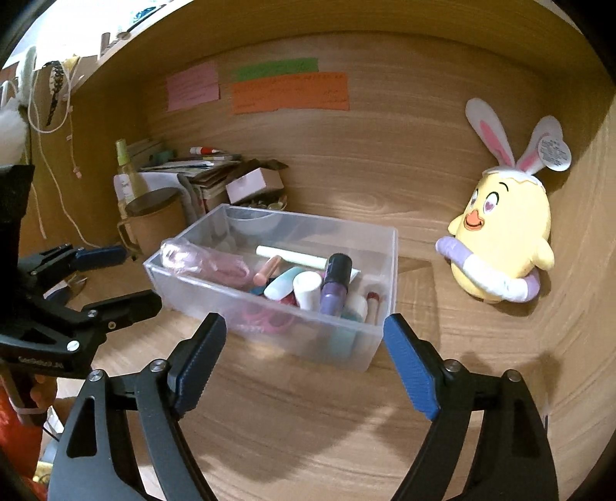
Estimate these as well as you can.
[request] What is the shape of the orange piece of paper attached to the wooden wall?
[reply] Roughly rectangular
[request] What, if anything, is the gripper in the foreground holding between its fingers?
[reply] Nothing; it is open
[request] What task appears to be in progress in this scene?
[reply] A gripper appears to be approaching a clear container of small tubes and bottles, possibly to pick something up.
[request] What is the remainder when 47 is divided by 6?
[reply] The remainder is 5, because 6 multiplied by 7 is 42 and 47 minus 42 is 5.
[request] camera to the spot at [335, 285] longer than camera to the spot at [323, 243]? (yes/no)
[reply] no
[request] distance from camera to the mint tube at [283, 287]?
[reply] about 24.0 cm
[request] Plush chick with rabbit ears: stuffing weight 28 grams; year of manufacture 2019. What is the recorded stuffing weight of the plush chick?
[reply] 28 grams
